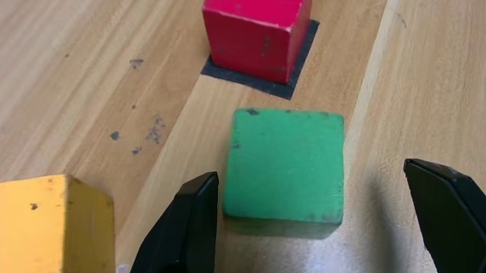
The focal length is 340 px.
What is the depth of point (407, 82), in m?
0.174
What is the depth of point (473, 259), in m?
0.085
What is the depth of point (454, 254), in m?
0.095
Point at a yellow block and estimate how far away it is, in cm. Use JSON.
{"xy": [53, 236], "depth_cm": 10.7}
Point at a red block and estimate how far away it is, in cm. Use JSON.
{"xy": [259, 16], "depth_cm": 13.9}
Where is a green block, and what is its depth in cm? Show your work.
Pixel: (287, 163)
Endpoints: (224, 169), (344, 177)
Size in the image = √((344 − 224)² + (177 − 169)²) = 120 px
Real size ≈ 4.1 cm
Distance = focal length × real size / size in the image = 340 × 4.1 / 120 = 11.6 cm
